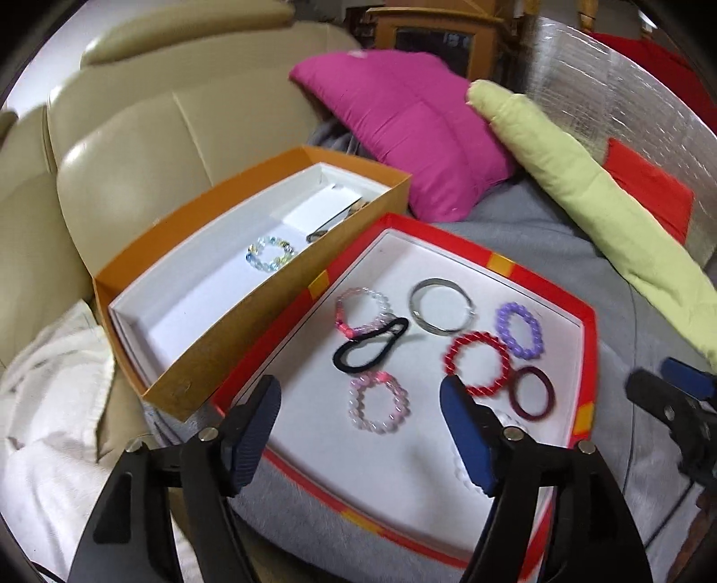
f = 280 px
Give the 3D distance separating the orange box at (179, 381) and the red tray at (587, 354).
About 35.2 cm
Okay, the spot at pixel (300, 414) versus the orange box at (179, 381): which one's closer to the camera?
The orange box at (179, 381)
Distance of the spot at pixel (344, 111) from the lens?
About 33.7 cm
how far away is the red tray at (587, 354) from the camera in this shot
About 19.6 cm
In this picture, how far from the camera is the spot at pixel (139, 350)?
About 20.2 cm
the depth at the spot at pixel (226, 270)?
About 27.6 cm
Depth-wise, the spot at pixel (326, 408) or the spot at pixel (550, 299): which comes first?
The spot at pixel (326, 408)
